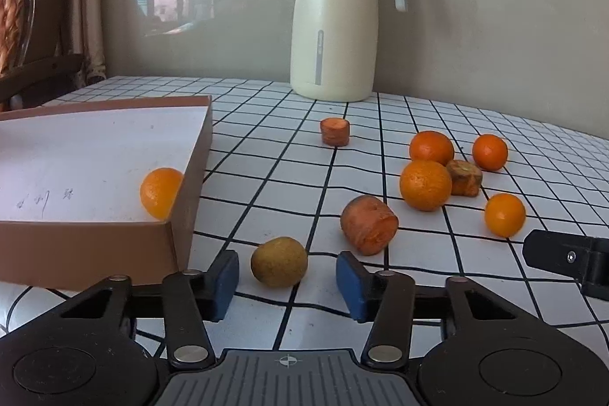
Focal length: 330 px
Which side of the image, right or left, is farther from the box at x=36, y=191?
[a] right [b] left
Answer:
[a] right
To centre the box at x=36, y=191, which direction would be productive to pan, right or left?
[a] left [b] right
Answer:
[a] left
